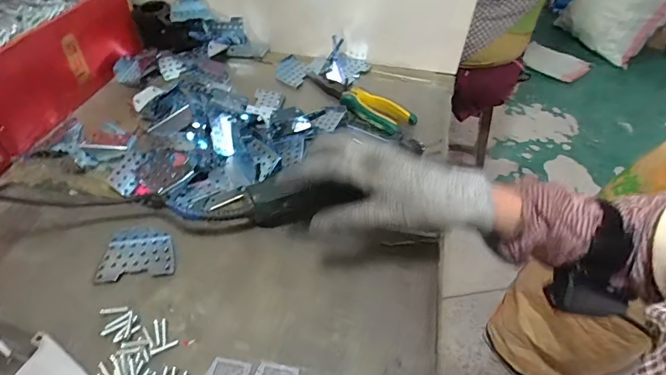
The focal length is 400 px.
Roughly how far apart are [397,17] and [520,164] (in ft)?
2.991

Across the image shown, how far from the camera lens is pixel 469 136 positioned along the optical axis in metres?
1.810

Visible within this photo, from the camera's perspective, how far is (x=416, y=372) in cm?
31.8

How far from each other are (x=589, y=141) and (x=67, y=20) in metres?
1.864

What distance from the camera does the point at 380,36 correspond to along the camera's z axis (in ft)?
3.675

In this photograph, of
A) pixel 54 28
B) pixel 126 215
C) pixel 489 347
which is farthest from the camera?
pixel 489 347

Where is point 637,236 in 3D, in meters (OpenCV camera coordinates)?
(0.263, 0.043, 0.351)

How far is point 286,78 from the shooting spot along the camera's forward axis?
62.5cm

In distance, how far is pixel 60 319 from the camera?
333mm

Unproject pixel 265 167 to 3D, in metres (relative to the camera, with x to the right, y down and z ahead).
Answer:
(-0.079, -0.022, 0.467)

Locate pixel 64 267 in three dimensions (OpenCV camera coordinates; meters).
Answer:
(-0.252, 0.076, 0.369)

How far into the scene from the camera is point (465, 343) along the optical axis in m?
1.135

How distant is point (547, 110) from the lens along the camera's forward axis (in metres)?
1.849

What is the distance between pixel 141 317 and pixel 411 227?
0.246m

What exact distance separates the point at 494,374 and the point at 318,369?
3.065 ft

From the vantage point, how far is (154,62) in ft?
2.051

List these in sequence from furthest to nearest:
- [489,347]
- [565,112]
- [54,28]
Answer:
1. [565,112]
2. [489,347]
3. [54,28]

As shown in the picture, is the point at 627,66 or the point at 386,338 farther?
the point at 627,66

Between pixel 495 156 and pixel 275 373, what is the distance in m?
1.535

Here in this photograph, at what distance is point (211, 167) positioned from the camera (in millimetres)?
465

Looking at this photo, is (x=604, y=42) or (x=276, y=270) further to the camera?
(x=604, y=42)

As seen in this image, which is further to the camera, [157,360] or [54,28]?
[54,28]

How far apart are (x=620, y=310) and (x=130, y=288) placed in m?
0.456
